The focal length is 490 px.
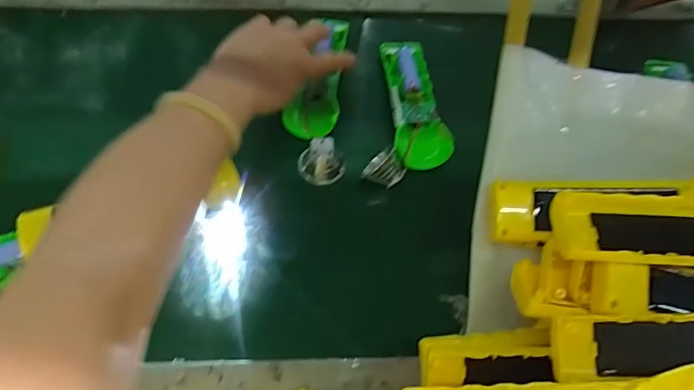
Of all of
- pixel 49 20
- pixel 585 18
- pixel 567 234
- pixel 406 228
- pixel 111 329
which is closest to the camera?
pixel 111 329

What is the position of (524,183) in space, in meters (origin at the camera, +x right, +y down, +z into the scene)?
(0.120, -0.007, 0.327)

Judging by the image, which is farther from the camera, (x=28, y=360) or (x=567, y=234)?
(x=567, y=234)

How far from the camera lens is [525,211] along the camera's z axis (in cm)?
32.4

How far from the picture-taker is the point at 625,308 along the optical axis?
28.0cm

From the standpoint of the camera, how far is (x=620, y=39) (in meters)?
0.617

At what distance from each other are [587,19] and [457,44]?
220 millimetres

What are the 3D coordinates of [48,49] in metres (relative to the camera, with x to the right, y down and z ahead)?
(-0.426, -0.208, 0.693)

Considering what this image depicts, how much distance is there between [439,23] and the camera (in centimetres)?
57.3

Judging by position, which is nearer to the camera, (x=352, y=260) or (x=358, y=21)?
(x=352, y=260)

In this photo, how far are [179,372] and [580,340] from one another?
0.267 metres

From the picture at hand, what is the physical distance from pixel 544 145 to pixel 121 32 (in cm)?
67.3

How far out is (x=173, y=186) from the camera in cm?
28.2

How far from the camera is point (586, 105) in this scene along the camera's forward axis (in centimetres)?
35.2

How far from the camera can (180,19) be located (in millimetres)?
812

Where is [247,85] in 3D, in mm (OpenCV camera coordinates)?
(-79, -86, 383)

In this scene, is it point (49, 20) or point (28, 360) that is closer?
point (28, 360)

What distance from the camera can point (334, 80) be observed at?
1.653ft

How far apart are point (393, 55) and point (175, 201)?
0.323 meters

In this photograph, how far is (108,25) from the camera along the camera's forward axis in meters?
0.724

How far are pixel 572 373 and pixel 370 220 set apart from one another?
237mm

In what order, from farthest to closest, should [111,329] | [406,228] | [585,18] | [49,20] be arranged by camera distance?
[49,20] > [406,228] > [585,18] > [111,329]

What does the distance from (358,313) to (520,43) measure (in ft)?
0.888
